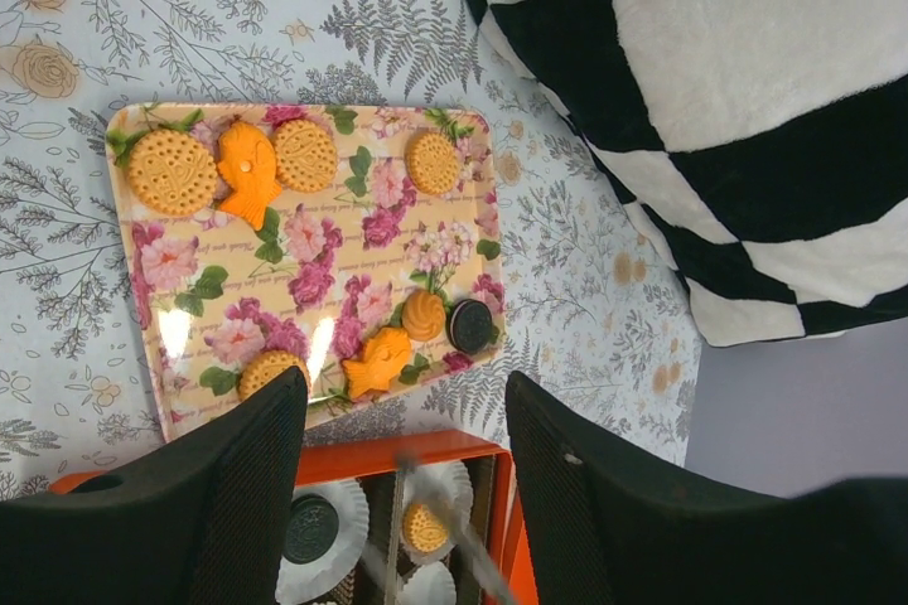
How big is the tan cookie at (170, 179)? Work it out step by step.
Real size ≈ 4.6 cm
Edge pixels: (163, 211), (182, 133)
Size in pixels = √((182 - 163)² + (211 - 133)²) = 80 px
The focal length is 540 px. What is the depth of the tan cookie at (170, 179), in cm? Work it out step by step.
Distance from the camera = focal length × real size / size in pixels = 540 × 4.6 / 80 = 31.1 cm
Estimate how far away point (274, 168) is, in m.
0.338
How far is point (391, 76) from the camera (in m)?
0.413
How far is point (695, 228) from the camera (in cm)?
54.1
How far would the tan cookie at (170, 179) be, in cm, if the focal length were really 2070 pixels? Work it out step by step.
Distance from the camera = focal length × real size / size in pixels = 2070 × 4.6 / 80 = 119.0 cm
